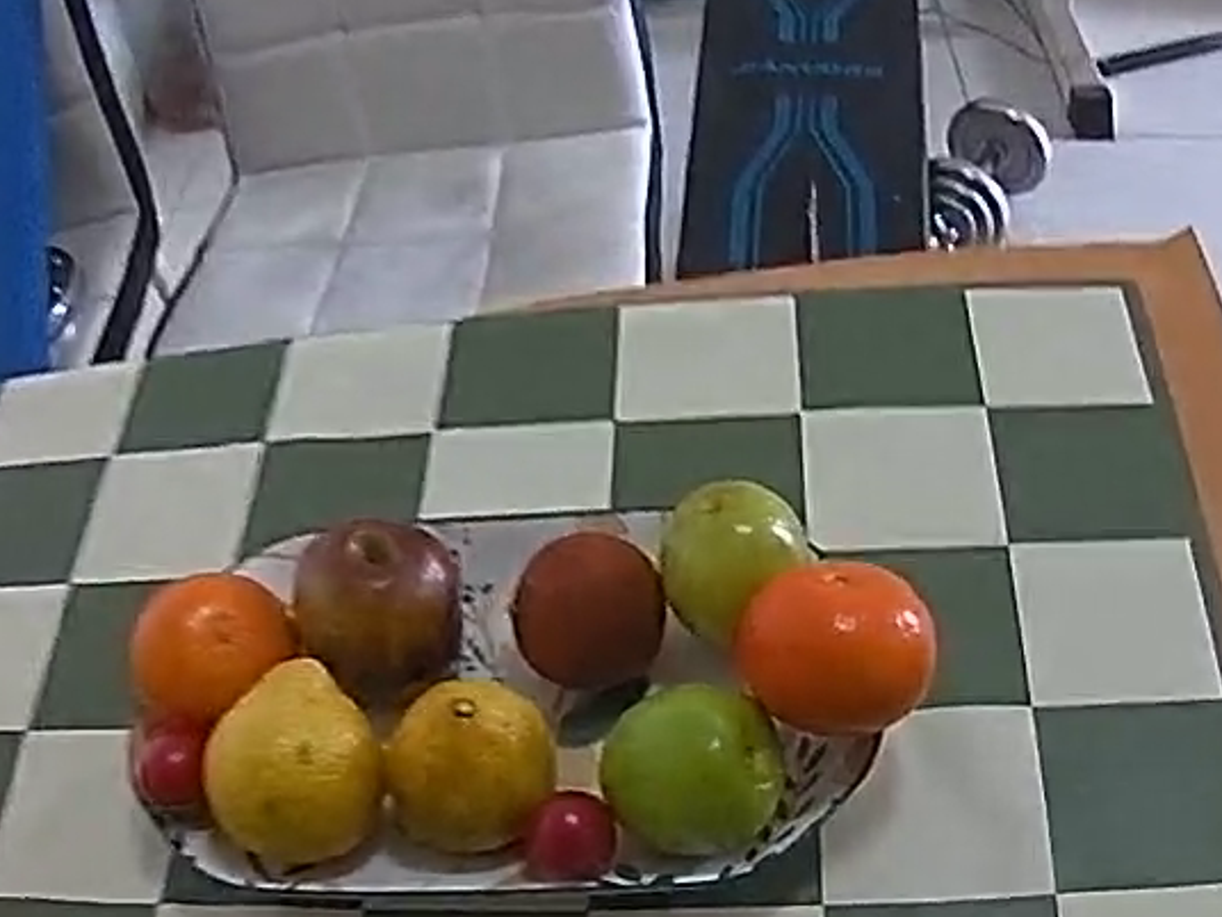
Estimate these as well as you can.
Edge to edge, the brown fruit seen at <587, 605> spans 5 centimeters.
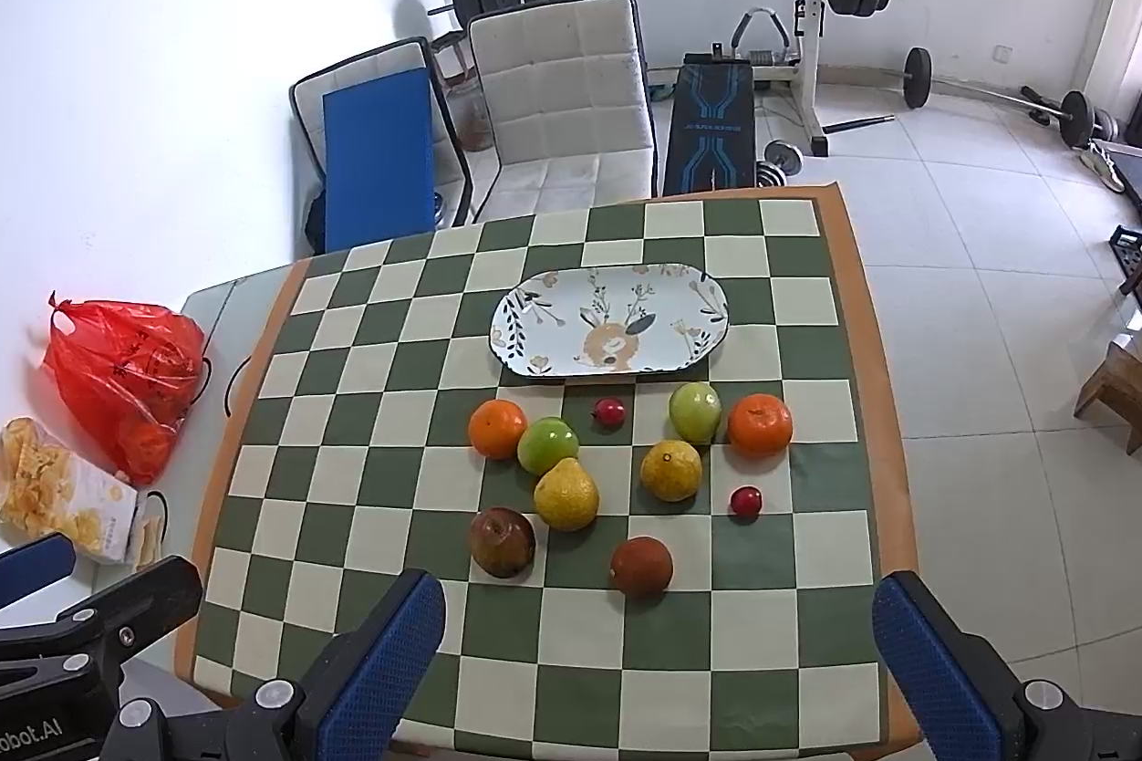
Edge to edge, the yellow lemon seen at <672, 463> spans 6 centimeters.
